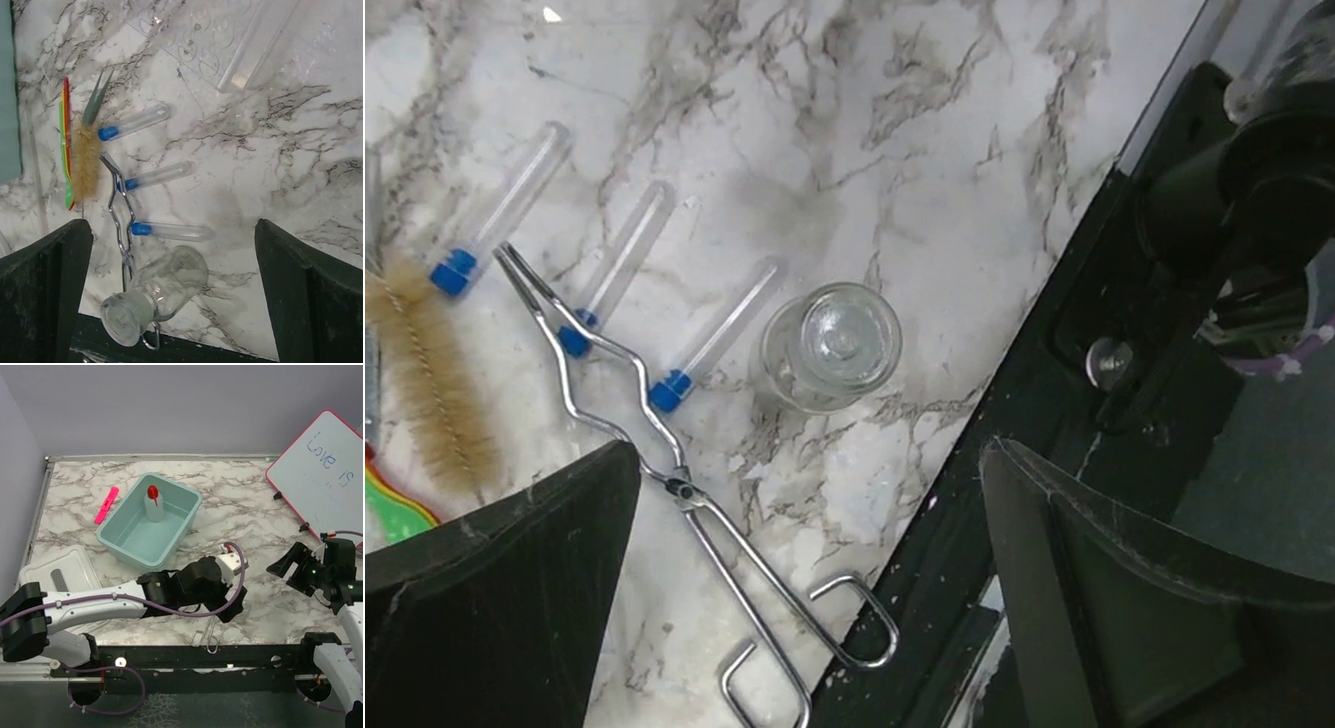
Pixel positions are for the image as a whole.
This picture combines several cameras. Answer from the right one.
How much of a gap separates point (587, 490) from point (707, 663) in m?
0.193

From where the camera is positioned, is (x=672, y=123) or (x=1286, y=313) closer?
(x=672, y=123)

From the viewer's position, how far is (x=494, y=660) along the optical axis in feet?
0.274

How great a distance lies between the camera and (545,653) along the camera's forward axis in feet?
0.324

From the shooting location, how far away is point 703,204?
29.5cm

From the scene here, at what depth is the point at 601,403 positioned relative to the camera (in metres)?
0.276

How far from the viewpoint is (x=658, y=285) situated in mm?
287

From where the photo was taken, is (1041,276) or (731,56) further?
(1041,276)

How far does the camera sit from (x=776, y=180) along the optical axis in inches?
12.03

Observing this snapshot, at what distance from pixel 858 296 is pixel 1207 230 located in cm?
19.1

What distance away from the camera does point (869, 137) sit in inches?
12.60

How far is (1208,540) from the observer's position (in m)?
0.345

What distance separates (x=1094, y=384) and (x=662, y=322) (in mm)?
214

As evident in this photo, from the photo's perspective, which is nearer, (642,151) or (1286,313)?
(642,151)

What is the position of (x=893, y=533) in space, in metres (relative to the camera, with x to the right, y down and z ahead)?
(0.020, 0.078, 0.303)

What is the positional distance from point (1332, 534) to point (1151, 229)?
205mm

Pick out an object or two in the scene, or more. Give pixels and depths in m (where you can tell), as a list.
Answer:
- tan brush (424,371): 0.244 m
- glass vessel (833,346)

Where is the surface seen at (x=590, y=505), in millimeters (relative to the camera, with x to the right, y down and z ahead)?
(-47, 25, 117)
